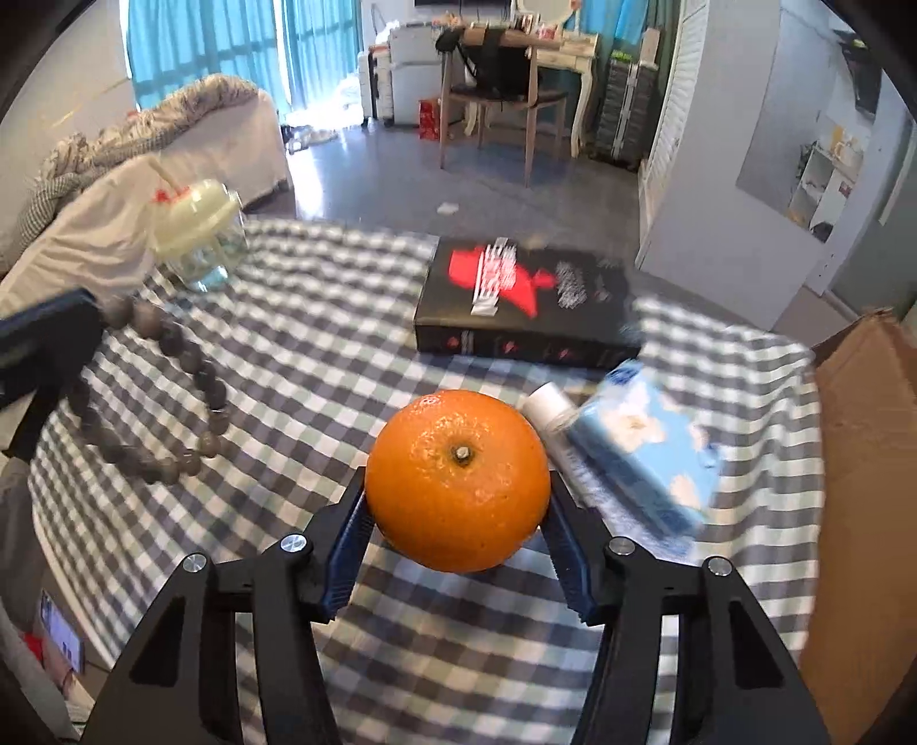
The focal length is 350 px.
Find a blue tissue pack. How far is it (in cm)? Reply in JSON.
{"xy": [660, 459], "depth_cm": 12.5}
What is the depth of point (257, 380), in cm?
18.3
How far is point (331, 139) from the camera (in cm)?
201.2
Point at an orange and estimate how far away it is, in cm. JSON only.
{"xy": [457, 469], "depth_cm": 8.3}
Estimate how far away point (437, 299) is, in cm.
18.4
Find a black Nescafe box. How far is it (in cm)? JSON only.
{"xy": [492, 298], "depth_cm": 18.2}
